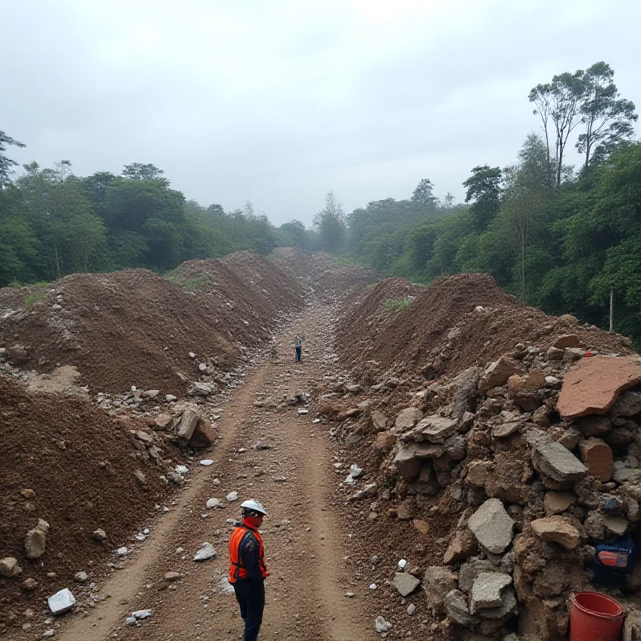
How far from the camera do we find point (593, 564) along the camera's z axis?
395cm

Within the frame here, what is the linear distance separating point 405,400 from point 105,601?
6.13 meters

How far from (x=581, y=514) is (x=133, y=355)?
38.7ft

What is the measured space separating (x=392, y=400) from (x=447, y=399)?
2.05 meters

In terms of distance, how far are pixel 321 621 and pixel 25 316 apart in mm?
13228

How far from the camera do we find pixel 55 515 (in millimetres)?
5810

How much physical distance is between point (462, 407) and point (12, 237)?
26.0 m

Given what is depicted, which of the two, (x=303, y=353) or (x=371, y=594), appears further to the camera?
(x=303, y=353)

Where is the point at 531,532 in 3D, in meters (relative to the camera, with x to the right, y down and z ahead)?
(2.17, 2.18, 4.33)

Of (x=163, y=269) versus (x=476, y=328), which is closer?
(x=476, y=328)

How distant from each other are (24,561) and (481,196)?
104 ft

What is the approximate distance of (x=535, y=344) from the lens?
7.49 m

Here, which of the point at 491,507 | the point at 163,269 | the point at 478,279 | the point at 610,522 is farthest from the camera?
the point at 163,269

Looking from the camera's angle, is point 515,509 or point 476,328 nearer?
point 515,509

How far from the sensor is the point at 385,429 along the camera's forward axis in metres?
8.30

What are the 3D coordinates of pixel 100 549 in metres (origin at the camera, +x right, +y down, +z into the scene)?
(-3.07, 3.20, 5.87)

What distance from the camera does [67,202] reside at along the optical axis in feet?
90.8

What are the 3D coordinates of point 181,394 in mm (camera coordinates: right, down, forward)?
(-3937, 2094, 11888)

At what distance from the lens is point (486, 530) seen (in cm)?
465

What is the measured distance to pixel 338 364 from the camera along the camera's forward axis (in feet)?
51.8

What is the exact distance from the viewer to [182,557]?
19.2ft

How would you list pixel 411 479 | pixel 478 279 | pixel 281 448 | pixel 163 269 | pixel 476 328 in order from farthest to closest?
pixel 163 269 → pixel 478 279 → pixel 476 328 → pixel 281 448 → pixel 411 479

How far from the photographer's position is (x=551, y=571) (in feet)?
13.1
